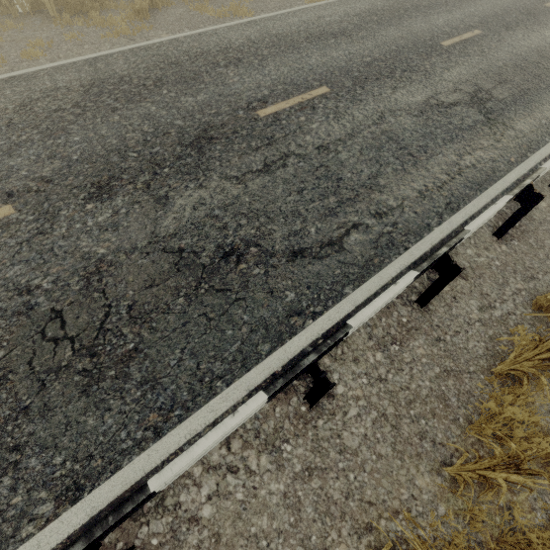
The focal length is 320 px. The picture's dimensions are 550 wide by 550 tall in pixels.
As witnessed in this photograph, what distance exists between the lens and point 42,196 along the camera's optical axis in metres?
4.24

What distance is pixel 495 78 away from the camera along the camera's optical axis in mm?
7570

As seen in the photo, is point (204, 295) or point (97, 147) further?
point (97, 147)

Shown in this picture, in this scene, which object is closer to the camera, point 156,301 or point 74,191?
point 156,301

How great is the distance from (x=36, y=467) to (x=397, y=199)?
5.46 m

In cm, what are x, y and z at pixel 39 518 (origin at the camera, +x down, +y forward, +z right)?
(202, 248, -195)

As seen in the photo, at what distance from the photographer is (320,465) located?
3067 mm

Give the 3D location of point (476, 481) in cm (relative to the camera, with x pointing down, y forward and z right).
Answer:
(208, 314, 202)

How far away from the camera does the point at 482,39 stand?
28.6ft

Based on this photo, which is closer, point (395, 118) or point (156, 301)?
point (156, 301)

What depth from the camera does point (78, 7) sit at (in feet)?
25.5

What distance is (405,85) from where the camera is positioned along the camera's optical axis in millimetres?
6938

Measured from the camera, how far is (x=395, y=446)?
324 cm

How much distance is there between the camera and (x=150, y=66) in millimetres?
6476

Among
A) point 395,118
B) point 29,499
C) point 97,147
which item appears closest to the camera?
point 29,499

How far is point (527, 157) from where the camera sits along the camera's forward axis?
6110mm

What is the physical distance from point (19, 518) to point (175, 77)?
6972 millimetres

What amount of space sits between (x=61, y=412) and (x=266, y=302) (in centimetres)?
233

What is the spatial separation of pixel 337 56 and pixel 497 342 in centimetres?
679

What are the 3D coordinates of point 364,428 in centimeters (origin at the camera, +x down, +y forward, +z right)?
(163, 330, 95)

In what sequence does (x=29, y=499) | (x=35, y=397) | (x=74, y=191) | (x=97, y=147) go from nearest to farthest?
(x=29, y=499)
(x=35, y=397)
(x=74, y=191)
(x=97, y=147)

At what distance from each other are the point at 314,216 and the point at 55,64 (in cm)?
610

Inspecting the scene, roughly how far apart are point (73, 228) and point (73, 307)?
45.7 inches
